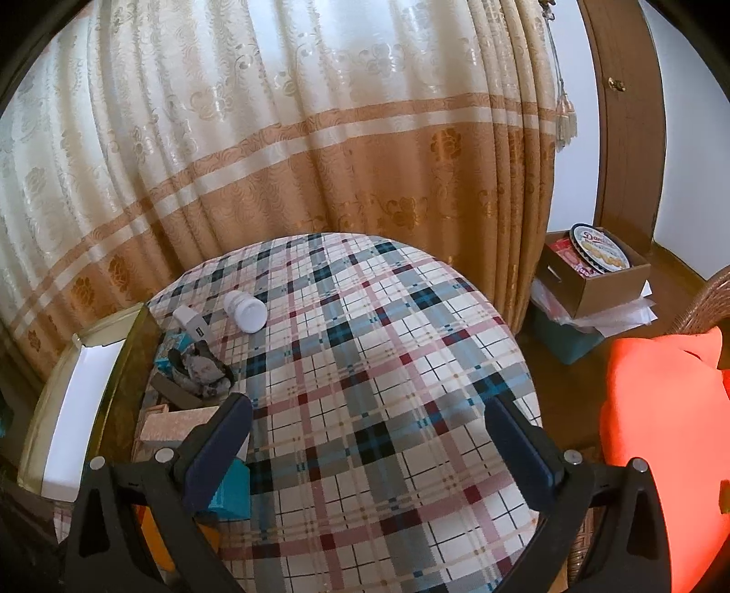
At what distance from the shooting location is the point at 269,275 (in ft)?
1.16

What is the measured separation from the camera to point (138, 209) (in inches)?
14.63

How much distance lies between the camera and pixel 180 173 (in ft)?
1.21

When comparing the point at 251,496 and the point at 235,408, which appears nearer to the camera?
the point at 235,408

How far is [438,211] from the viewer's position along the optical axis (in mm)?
625

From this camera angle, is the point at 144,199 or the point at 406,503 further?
the point at 144,199

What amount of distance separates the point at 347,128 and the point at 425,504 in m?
0.59

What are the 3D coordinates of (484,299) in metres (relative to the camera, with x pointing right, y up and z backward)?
(0.101, 0.013, -0.230)

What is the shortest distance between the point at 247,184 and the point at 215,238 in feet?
0.40

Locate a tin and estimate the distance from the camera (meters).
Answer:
(590, 270), 0.599 meters

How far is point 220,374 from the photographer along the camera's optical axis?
0.672 feet

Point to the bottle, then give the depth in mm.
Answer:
[245,311], 254 mm

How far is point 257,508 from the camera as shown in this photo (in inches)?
5.33

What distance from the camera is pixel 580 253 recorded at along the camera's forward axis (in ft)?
2.12

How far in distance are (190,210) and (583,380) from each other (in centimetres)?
118.8

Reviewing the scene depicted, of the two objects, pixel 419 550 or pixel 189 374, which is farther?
pixel 189 374

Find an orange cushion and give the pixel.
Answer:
(662,438)

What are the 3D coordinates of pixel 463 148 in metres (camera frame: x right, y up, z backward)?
(0.209, 0.365, -0.513)

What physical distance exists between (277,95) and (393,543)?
588mm

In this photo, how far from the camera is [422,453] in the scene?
144mm
